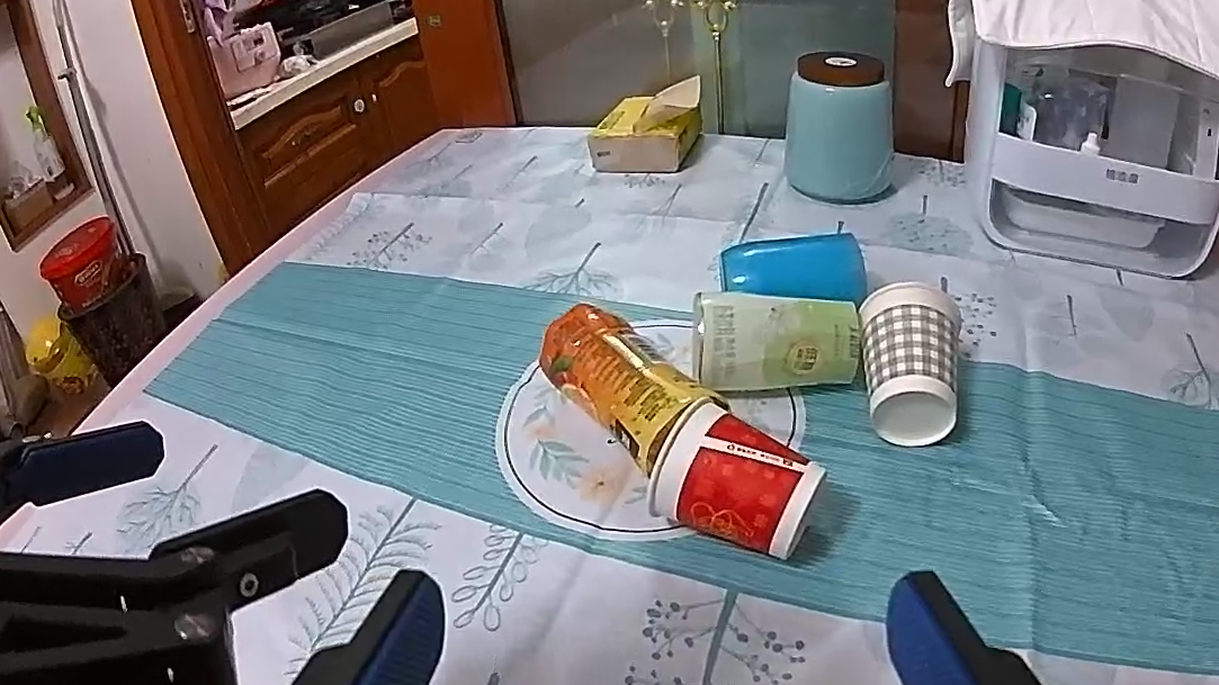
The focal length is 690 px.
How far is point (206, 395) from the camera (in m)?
0.521
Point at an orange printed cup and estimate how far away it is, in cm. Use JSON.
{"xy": [619, 379], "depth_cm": 40.3}
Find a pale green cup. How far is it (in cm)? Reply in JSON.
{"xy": [777, 340], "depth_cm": 42.9}
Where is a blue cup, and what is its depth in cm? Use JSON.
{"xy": [794, 267], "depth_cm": 48.4}
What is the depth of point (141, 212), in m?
1.388
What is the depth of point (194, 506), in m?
0.423
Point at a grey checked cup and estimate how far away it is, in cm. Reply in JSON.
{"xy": [906, 357], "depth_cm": 39.7}
